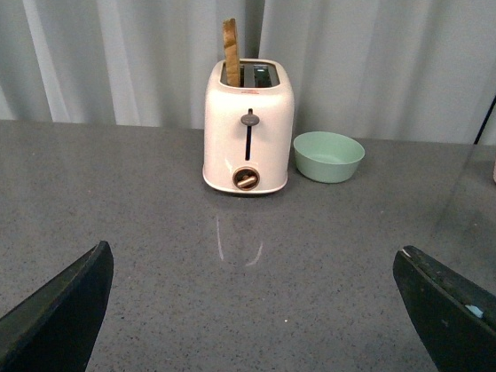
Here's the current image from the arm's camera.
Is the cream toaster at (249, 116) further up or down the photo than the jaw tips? up
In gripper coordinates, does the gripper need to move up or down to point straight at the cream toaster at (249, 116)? down
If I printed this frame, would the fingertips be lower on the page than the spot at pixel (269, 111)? yes
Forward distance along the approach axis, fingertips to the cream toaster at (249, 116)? approximately 0.363 m
